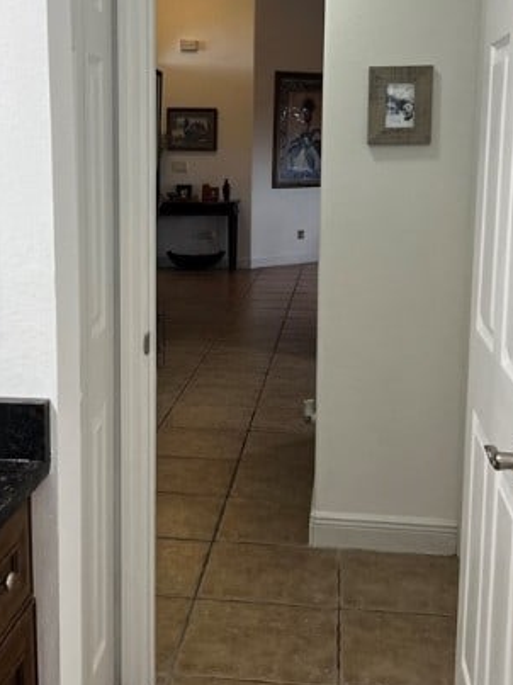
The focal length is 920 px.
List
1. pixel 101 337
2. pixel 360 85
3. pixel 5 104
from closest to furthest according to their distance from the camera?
pixel 5 104 → pixel 101 337 → pixel 360 85

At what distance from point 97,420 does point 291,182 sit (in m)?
7.88

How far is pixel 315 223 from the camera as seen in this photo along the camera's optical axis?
10.1 m

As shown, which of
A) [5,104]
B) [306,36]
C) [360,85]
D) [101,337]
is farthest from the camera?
[306,36]

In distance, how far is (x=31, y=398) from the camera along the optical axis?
1582 millimetres

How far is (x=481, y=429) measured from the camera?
79.0 inches

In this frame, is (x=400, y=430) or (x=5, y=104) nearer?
(x=5, y=104)

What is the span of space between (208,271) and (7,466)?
7988 mm

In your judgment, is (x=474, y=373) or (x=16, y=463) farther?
(x=474, y=373)

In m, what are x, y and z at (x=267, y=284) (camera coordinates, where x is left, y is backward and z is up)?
(-0.10, -8.76, 0.55)

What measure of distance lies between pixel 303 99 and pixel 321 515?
6945 mm

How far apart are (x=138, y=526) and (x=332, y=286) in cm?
118

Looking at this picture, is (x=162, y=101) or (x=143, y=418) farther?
(x=162, y=101)

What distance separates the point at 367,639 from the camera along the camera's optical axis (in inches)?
109

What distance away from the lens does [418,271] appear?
310cm

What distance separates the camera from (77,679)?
181 cm

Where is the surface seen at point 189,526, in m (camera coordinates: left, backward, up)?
(0.25, -3.47, -0.68)

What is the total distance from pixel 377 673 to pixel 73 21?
1.88 m

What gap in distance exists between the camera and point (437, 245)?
3.07 metres

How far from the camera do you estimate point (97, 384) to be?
2.07m

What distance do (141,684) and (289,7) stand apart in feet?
25.7

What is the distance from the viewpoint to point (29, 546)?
5.26 ft

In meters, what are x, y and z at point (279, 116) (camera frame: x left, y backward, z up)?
(-0.23, -9.40, 2.33)
